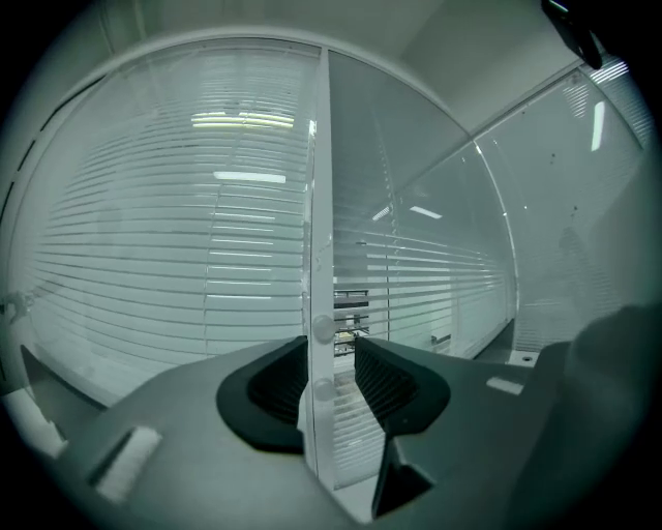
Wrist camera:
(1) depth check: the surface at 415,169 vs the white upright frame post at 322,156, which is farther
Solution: surface at 415,169
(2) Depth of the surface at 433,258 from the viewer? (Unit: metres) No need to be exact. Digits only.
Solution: 0.30
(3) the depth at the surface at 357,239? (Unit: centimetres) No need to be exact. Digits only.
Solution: 24
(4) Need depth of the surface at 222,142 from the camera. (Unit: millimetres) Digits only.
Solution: 178
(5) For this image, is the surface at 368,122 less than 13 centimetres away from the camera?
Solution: no
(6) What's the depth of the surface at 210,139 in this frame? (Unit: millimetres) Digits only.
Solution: 171
